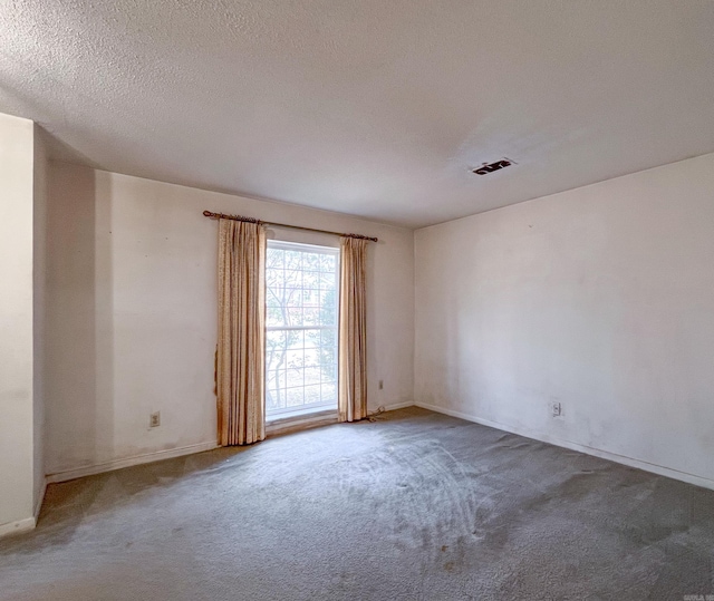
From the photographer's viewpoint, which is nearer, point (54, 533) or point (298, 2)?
point (298, 2)

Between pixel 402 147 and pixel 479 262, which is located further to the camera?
pixel 479 262

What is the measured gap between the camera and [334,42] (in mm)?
1529

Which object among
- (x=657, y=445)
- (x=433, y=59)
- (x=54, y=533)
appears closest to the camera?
(x=433, y=59)

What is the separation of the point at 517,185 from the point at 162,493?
3745 millimetres

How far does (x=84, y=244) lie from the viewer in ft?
9.43

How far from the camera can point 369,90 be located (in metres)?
1.86

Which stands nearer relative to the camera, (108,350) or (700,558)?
(700,558)

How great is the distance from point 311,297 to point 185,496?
2.28 m

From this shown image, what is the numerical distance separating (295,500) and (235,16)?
2660 millimetres

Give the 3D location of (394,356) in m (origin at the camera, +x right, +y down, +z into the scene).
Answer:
(0.49, 0.74, 4.78)

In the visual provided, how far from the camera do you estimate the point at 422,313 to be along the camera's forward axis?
489 centimetres

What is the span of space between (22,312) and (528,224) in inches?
162

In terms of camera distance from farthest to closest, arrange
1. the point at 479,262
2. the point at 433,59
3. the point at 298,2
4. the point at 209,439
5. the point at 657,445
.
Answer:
the point at 479,262 > the point at 209,439 > the point at 657,445 > the point at 433,59 > the point at 298,2

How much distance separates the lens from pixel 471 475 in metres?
2.81

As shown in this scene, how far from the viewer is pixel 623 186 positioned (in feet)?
9.99

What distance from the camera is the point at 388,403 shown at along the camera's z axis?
471 cm

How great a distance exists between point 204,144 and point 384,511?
8.86 ft

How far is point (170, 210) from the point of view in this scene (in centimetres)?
323

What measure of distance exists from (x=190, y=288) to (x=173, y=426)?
123 cm

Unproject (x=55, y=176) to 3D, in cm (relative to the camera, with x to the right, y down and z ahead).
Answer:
(-232, -95, 279)

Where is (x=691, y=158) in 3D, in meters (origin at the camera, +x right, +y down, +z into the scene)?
(2.49, -1.05, 2.70)

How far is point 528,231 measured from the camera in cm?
371
